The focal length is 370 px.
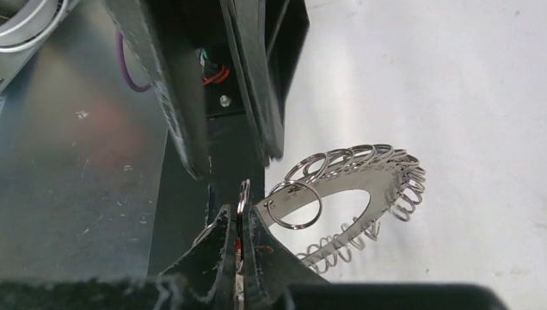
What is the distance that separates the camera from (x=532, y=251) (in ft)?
0.985

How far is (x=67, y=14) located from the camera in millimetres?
640

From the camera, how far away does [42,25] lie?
1.991 ft

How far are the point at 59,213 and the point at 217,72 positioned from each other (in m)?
0.270

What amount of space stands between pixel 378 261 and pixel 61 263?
353 mm

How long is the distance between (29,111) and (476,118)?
0.618 m

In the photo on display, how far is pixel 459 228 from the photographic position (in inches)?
12.66

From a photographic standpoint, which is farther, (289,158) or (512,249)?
(289,158)

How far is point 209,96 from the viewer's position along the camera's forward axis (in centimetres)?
46.4

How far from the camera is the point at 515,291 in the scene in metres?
0.290

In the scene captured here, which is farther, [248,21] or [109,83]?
[109,83]

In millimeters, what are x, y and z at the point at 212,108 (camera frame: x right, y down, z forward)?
(-75, -57, 454)

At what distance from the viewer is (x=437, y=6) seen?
44.0cm

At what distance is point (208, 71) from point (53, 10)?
13.97 inches

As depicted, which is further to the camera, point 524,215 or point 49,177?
point 49,177

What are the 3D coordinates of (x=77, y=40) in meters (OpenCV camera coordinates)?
(-0.338, -0.197, 0.621)

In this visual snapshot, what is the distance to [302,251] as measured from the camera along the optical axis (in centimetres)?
34.6

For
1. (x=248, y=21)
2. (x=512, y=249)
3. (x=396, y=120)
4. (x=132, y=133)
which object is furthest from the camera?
(x=132, y=133)

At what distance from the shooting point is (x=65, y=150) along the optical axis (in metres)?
0.501

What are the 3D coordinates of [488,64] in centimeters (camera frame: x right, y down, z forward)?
(21.3, -9.0, 38.8)

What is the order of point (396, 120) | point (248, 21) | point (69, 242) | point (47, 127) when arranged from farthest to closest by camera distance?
point (47, 127), point (69, 242), point (396, 120), point (248, 21)

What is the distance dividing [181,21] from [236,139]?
270 millimetres

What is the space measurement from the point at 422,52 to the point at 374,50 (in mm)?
51
